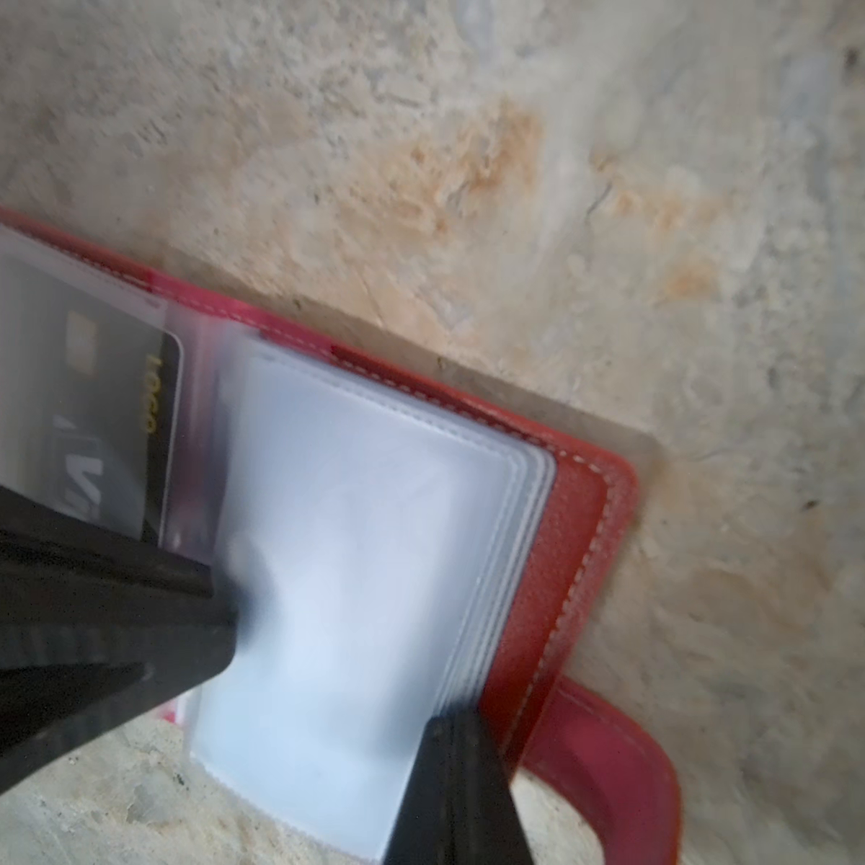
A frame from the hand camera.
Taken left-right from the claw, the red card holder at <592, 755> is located 0.027 m to the right.
